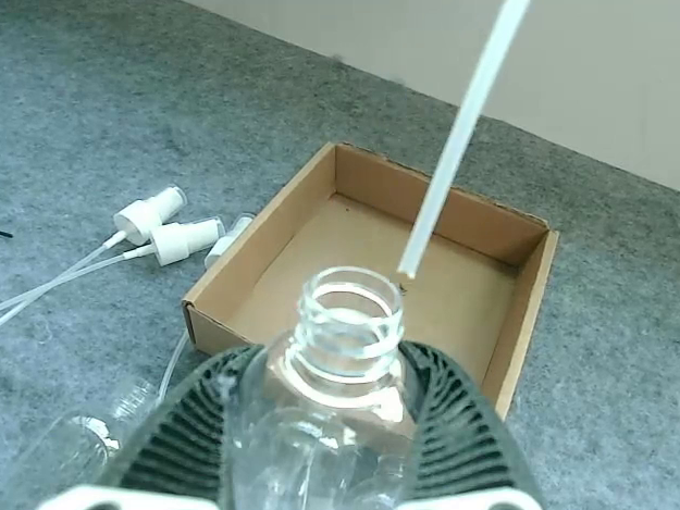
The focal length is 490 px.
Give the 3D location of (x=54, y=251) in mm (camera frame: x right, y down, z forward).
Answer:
(-167, -2, 291)

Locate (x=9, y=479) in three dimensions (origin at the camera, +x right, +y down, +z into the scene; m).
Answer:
(-0.142, 0.096, 0.211)

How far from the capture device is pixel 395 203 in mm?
329

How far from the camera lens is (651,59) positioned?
1.142ft

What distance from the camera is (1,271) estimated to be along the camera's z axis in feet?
0.914

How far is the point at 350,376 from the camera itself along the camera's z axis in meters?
0.103

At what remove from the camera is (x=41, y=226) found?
0.302 m

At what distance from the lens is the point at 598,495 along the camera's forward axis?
231mm

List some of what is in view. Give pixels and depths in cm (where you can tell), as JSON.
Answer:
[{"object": "carpet", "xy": [121, 104], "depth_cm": 39.0}, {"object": "clear bottle", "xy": [347, 311]}, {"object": "box", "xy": [337, 240], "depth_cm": 31.7}]

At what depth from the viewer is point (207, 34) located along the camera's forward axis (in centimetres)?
47.6

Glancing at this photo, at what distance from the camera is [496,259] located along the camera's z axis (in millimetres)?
318

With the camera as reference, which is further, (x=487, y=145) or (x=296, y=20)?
(x=296, y=20)

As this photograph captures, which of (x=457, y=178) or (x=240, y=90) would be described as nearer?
(x=457, y=178)

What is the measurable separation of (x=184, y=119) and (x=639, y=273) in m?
0.349

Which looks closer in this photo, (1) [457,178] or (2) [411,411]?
(2) [411,411]

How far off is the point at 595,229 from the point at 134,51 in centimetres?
41.2

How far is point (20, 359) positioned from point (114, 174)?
14.2 centimetres

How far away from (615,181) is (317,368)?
37.9 cm
